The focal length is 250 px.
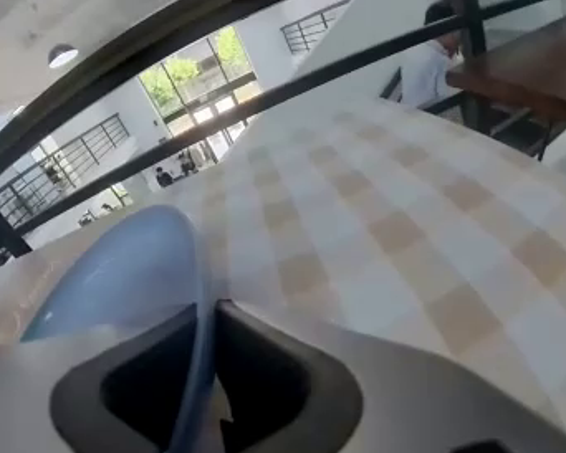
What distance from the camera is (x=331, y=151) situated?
0.946ft

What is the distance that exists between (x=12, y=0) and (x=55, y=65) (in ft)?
4.749

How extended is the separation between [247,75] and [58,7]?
5574 mm

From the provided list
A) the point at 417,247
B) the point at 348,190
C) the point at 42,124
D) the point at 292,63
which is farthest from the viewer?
the point at 292,63

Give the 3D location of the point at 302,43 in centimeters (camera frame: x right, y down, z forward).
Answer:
(74.8, -467.0, 559.5)

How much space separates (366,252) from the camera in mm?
177

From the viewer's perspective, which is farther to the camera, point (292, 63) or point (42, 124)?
point (292, 63)

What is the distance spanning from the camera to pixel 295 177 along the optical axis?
27.3 cm

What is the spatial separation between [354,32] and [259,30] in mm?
6086

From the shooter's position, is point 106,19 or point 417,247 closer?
point 417,247

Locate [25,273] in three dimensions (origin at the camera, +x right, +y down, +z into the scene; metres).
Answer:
(-0.470, 0.116, 0.317)

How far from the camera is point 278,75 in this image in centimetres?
689.4

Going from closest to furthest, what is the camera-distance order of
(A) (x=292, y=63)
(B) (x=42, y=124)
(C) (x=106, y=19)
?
(B) (x=42, y=124), (C) (x=106, y=19), (A) (x=292, y=63)

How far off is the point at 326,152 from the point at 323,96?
1.835 m

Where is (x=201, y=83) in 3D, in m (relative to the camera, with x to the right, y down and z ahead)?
(-2.395, -4.479, 6.682)

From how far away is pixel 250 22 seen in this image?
18.728 feet

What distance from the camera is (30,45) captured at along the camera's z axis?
249.7cm

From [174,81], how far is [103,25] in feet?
9.238

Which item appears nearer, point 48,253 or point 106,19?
point 48,253

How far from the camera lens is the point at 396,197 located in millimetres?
203

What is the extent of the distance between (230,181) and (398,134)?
0.208 m

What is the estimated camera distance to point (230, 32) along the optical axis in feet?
19.521

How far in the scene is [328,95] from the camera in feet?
6.067
